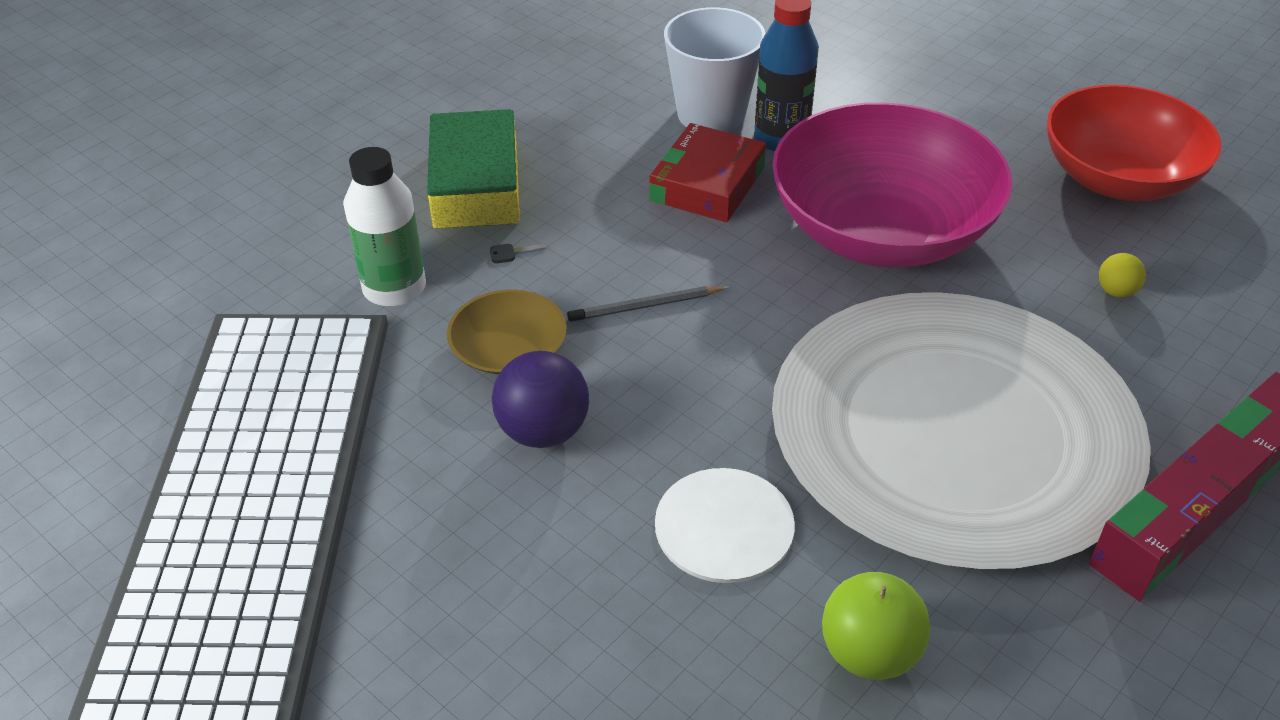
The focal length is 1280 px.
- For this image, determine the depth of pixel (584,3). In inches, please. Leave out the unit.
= 51.9
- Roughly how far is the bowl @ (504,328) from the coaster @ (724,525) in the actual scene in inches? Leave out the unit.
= 9.7
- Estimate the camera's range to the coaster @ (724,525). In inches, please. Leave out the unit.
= 32.9
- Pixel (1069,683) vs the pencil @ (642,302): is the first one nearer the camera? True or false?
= true
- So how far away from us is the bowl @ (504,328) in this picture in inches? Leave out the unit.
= 38.2
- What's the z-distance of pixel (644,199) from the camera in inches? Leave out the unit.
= 42.8
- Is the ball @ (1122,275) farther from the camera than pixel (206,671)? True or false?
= true
